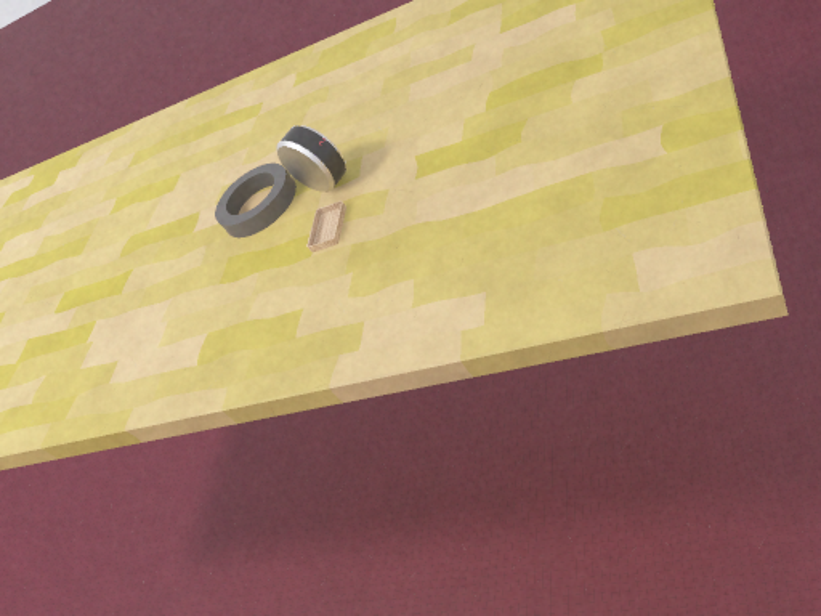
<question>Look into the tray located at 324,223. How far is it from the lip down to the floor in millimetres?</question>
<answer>8</answer>
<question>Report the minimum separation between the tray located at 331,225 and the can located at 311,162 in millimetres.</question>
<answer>27</answer>
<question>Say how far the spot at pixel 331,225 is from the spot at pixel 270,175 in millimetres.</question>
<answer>165</answer>
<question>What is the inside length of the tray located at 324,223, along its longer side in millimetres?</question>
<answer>62</answer>
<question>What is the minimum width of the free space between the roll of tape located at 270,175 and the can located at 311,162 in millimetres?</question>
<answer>14</answer>
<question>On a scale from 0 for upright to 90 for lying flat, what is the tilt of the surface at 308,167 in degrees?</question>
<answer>0</answer>
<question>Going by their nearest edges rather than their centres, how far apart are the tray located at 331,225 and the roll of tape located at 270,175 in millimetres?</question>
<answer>69</answer>
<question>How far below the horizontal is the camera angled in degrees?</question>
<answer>40</answer>
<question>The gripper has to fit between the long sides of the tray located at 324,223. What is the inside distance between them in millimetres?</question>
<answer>35</answer>
